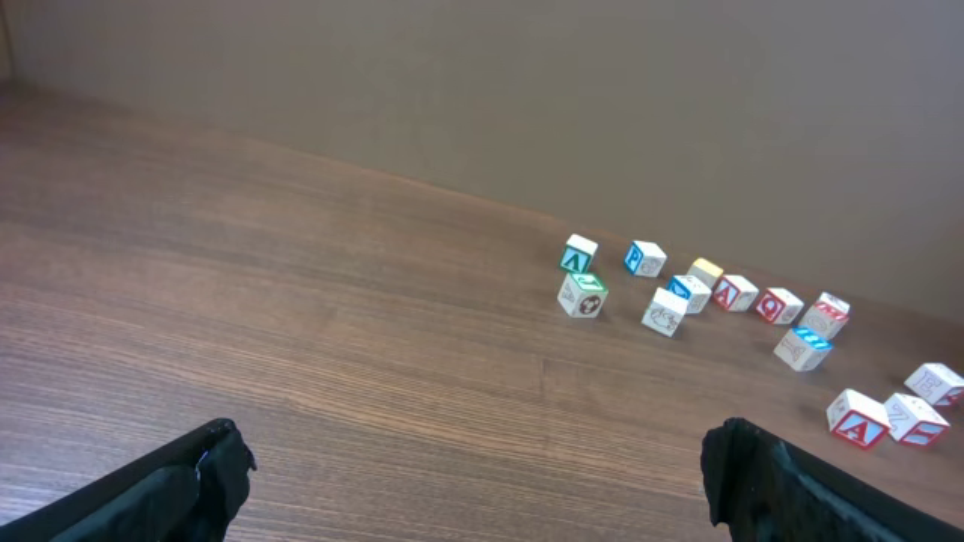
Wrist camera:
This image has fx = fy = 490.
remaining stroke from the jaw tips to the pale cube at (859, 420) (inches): 8.8
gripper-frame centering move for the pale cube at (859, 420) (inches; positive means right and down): (11.8, 8.0)
